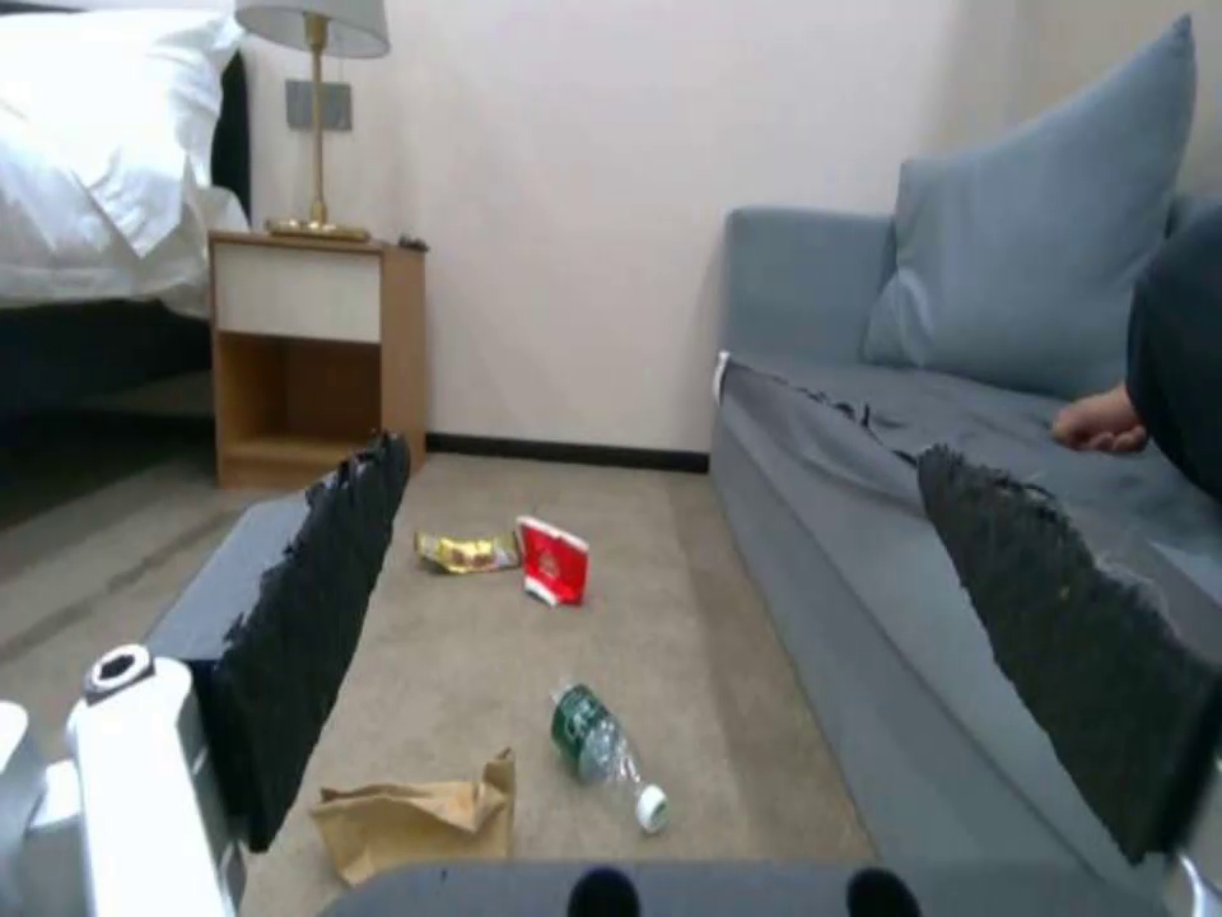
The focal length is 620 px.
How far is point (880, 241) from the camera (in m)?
1.595
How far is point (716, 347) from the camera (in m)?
1.798
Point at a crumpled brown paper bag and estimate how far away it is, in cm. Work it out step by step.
Position in the image: (415, 814)
Edges: (322, 843), (515, 801)
Apparent size = √((515 - 322)² + (843 - 801)²) = 198 px
Physical size ≈ 17.6 cm
Distance = focal length × physical size / apparent size = 620 × 17.6 / 198 = 55.1 cm
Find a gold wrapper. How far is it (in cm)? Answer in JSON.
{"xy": [466, 552], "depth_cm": 119.0}
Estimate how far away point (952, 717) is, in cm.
50.2
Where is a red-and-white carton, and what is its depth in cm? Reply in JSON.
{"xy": [553, 559], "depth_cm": 108.9}
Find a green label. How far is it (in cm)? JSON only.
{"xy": [575, 721], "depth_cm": 69.3}
